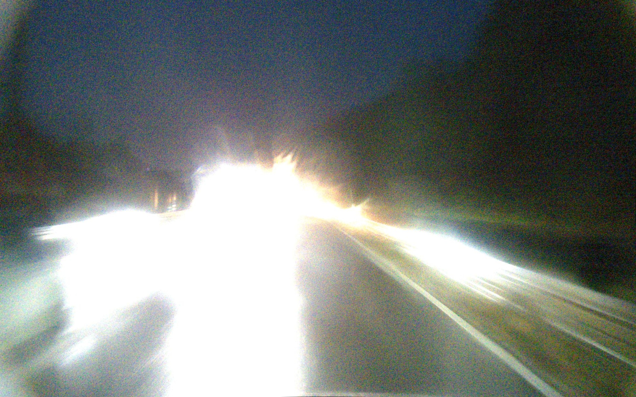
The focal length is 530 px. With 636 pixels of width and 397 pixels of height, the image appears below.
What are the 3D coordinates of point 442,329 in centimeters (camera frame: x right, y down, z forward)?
(144, 154, 646)

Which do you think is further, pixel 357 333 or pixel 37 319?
pixel 357 333

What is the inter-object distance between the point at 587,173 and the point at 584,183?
1.76ft

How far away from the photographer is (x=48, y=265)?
5234 mm

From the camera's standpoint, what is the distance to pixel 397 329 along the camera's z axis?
21.2ft

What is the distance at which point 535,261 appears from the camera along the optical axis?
419 inches

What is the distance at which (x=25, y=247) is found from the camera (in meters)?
4.77

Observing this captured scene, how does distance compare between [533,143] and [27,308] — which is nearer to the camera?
[27,308]

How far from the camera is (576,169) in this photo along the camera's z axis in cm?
1459

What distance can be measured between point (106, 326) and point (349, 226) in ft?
67.7

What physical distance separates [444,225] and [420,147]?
9.11 m

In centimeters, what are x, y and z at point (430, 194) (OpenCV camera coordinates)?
(540, -6, 2686)

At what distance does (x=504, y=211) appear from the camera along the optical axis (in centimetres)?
1515

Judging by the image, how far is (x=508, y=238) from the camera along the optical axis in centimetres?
1293

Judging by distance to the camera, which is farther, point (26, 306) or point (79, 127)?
point (79, 127)

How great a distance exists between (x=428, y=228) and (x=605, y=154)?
633 centimetres

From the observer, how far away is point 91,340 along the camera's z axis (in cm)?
578

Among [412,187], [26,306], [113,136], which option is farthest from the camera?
[412,187]

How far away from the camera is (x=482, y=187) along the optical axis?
20424 mm

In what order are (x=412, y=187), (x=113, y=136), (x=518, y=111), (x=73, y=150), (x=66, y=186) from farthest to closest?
(x=412, y=187), (x=518, y=111), (x=113, y=136), (x=73, y=150), (x=66, y=186)

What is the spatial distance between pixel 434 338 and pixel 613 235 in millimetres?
5208

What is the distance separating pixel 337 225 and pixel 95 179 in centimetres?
1640

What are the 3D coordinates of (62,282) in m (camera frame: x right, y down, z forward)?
(-2.66, 0.85, 5.44)
